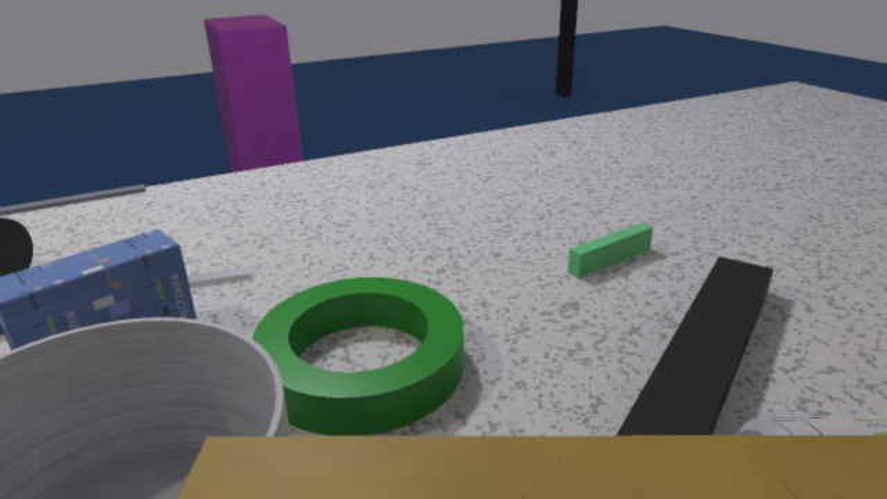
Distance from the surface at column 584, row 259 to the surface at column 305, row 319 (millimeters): 191
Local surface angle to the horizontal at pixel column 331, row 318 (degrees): 90
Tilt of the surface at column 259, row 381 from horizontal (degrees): 90
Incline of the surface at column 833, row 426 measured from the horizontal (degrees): 21
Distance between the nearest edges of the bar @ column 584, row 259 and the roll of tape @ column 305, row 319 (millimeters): 109
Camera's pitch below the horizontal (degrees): 27
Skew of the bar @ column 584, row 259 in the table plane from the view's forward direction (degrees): 56
